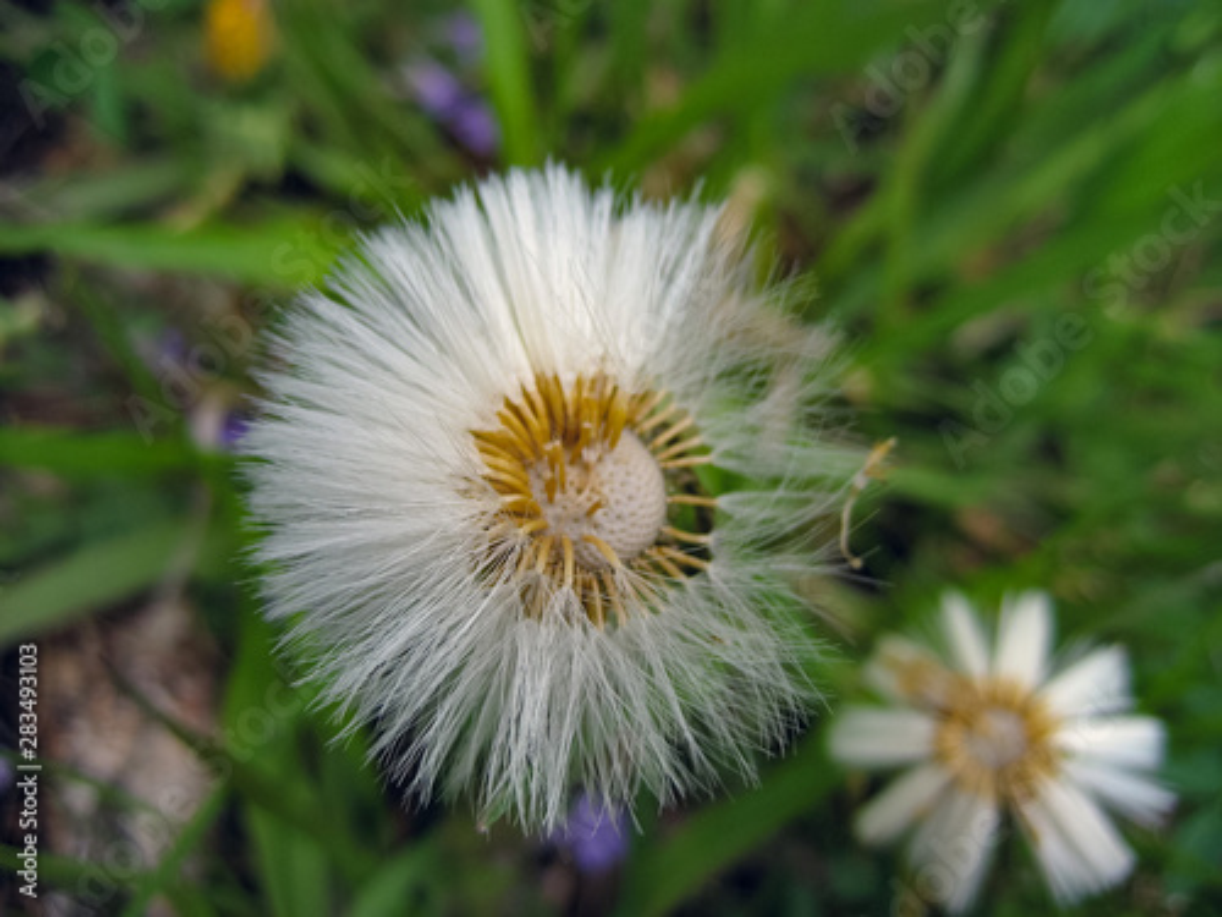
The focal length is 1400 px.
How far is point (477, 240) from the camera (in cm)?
8.4
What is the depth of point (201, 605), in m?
0.125
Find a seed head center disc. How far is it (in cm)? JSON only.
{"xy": [604, 502], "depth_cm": 8.4}
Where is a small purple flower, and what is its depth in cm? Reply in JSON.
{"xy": [595, 835], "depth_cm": 11.5}
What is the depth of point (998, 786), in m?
0.109
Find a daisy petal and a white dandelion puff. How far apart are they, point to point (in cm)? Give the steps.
Daisy petal: at (1074, 842), depth ≈ 10.7 cm
White dandelion puff: at (548, 500), depth ≈ 8.4 cm
Offset in the image plane ≈ 4.7 cm
Depth offset = 10.7 − 8.4 = 2.3 cm
Total distance = √(offset in the image plane² + depth offset²) = √(4.7² + 2.3²) = 5.2 cm
